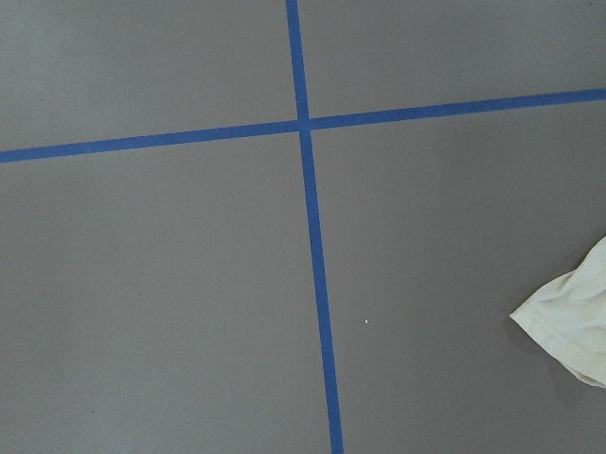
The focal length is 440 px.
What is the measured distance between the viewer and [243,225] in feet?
1.242

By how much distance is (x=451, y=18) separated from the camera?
0.381 metres

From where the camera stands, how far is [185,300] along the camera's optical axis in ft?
1.240

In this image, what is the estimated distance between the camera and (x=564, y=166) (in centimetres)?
37.5

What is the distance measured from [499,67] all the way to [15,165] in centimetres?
42.9

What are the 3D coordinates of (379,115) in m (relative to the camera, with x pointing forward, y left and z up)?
(0.379, -0.065, 0.098)

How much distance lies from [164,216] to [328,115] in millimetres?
166

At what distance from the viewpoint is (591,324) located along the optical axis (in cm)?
36.4

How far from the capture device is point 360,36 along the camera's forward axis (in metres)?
0.382

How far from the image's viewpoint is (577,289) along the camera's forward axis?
365 mm

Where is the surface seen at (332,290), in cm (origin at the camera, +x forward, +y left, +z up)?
(37.6, -2.5, -5.2)

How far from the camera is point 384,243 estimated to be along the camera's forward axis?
37.6 cm

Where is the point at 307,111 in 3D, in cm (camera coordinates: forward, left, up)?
(38.1, -0.3, 10.2)

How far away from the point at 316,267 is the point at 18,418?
0.949 ft

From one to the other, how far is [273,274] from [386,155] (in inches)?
5.56

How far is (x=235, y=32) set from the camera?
1.259 feet

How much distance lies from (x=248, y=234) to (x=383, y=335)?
14.4 centimetres
